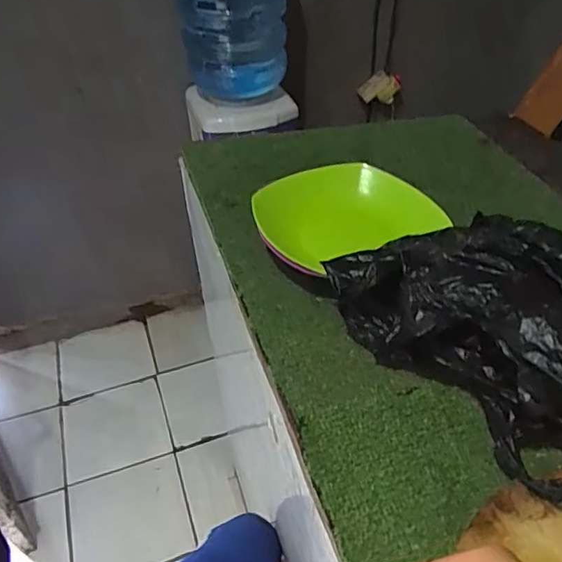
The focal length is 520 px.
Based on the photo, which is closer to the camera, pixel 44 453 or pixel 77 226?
pixel 44 453

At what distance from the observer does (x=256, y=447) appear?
5.124 ft

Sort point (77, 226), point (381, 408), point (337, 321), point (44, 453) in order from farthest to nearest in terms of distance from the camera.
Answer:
point (77, 226)
point (44, 453)
point (337, 321)
point (381, 408)

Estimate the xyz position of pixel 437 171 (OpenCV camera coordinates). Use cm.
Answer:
(24.0, -16.6, 78.2)

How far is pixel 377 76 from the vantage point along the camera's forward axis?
65.39 inches

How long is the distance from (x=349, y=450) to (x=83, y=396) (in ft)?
5.180

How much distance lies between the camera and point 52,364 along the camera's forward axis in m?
1.912

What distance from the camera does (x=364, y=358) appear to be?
0.503 meters

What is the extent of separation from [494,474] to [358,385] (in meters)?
0.136

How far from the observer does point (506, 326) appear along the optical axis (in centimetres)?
39.7

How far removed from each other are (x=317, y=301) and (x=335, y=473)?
20.5cm

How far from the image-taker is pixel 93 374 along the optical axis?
1.854 m

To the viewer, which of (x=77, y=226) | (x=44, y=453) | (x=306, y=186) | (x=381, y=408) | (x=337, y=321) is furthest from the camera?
(x=77, y=226)

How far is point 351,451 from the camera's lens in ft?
1.383

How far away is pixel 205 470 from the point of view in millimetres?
1552

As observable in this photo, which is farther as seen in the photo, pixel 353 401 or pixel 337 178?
pixel 337 178

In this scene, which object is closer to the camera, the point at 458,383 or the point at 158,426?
the point at 458,383

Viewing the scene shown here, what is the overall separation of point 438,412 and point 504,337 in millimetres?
98

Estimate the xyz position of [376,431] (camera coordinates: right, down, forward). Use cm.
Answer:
(8.2, 12.9, 43.5)

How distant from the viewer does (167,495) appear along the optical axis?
1547mm

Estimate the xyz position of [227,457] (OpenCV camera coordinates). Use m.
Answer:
(-0.158, 0.532, 1.557)

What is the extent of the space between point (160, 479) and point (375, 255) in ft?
4.269

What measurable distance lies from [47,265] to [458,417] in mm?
1899
